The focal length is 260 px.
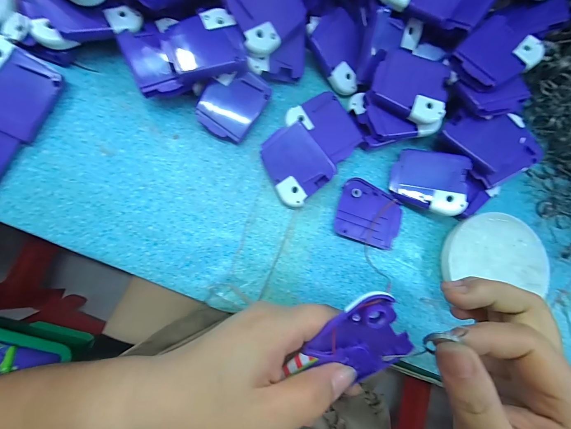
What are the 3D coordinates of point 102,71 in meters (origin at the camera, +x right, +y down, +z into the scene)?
(-0.160, -0.125, 0.228)

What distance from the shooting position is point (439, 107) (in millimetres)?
215

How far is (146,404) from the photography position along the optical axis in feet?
0.426

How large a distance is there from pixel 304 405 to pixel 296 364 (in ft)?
0.073

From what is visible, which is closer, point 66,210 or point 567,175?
point 66,210

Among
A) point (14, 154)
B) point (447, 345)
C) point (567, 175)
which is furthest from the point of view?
point (567, 175)

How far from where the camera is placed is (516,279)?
230mm

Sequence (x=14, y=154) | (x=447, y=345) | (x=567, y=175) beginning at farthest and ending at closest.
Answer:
1. (x=567, y=175)
2. (x=14, y=154)
3. (x=447, y=345)

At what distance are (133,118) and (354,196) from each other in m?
0.204

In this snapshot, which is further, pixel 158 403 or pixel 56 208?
pixel 56 208

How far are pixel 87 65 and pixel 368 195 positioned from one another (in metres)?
0.271

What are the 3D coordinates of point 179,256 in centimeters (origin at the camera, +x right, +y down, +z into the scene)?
(-8.8, 3.5, 21.6)

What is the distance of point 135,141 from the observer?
222 millimetres

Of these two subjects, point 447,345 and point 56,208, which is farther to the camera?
point 56,208

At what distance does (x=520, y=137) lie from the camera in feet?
0.726

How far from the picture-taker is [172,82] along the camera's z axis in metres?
0.205

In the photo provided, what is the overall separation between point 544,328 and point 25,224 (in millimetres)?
354

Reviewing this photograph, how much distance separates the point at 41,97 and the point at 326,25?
0.244 metres

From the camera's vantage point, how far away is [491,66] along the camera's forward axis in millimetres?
209

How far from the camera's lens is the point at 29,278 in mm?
739

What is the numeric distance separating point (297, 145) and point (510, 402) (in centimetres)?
20.7

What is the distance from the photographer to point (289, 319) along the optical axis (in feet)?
0.468

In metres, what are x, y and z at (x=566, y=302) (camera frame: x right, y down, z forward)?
(0.266, 0.083, 0.247)
